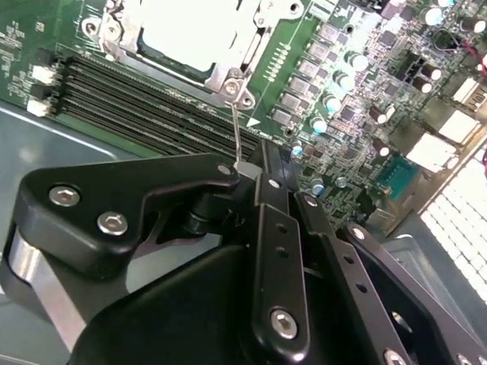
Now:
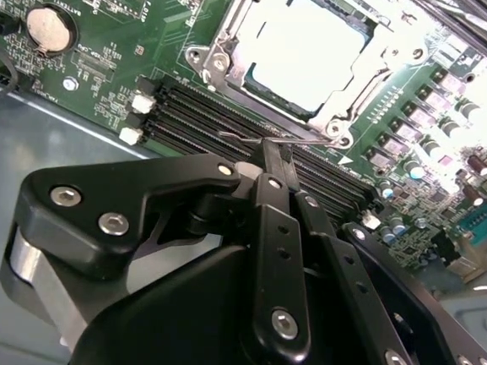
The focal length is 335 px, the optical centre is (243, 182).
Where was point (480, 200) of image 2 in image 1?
[386, 150]
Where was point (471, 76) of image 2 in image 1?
[350, 27]
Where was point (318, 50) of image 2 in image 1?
[198, 10]
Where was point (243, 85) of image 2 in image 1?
[138, 52]
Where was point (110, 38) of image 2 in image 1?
[10, 17]
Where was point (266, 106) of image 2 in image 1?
[164, 72]
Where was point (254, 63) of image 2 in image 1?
[142, 28]
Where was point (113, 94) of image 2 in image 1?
[23, 72]
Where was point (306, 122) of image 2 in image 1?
[204, 84]
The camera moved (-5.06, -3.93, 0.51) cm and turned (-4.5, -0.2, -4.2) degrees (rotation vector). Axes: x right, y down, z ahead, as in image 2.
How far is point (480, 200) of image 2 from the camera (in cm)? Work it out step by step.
In image 1: (386, 150)
Lens distortion: small
Without the rotation = (386, 150) rotated by (4.5, 0.2, 4.2) degrees = (392, 134)
Parallax in x = 392 - 480 = -88 px
Pixels from centre = 392 - 243 = 149 px
Depth = (focal length * move right - pixels from centre * move ahead) / parallax = (335 * (-5.06) - 149 * 0.51) / (-88) = (-1695.1 - 75.99) / (-88) = -1771.09 / (-88) = 20.1 cm
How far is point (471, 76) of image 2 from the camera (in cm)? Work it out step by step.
In image 1: (350, 27)
Lens distortion: small
Without the rotation = (350, 27) rotated by (4.5, 0.2, 4.2) degrees = (368, 2)
Parallax in x = 368 - 471 = -103 px
Pixels from centre = 368 - 243 = 125 px
Depth = (focal length * move right - pixels from centre * move ahead) / parallax = (335 * (-5.06) - 125 * 0.51) / (-103) = (-1695.1 - 63.75) / (-103) = -1758.85 / (-103) = 17.1 cm
